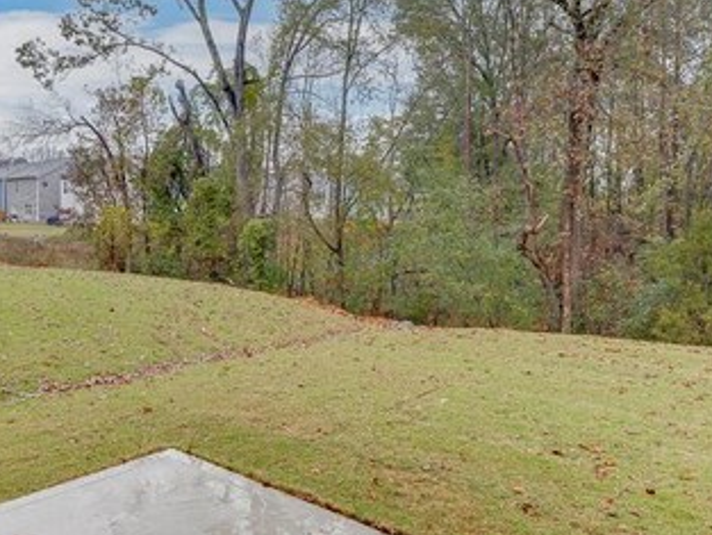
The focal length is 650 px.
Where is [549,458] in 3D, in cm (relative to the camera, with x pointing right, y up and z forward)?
(97, -97, 350)

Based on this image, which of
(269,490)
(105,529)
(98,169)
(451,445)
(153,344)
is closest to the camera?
(105,529)

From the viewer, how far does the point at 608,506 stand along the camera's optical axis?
2.96 m

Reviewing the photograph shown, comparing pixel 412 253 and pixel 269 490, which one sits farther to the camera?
pixel 412 253

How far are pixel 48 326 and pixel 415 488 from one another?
4.64 metres

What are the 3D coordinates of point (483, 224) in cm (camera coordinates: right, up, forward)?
(208, 75, 1101)

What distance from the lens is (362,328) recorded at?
8.36 m

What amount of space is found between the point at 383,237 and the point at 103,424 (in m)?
8.13

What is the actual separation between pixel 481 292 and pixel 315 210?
3410 mm

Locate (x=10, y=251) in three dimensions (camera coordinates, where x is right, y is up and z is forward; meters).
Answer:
(-7.58, 0.35, 13.64)

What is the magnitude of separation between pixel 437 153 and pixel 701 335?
18.8ft

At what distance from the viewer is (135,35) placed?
12.7 meters

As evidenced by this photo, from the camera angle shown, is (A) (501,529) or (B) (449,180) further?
(B) (449,180)

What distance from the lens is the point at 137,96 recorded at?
12609 millimetres

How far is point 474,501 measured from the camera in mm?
2917

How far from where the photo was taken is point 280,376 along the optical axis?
519cm

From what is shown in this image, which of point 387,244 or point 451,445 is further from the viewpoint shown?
point 387,244

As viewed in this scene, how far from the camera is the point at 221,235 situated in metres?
12.1

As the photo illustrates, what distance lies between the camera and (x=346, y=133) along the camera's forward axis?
11.8 m

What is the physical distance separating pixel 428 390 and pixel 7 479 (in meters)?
2.83

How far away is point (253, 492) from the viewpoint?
2.86 m

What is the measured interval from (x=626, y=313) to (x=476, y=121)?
5.64 m

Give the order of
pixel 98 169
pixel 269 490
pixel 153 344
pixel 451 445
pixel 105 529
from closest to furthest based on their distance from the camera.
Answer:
pixel 105 529, pixel 269 490, pixel 451 445, pixel 153 344, pixel 98 169
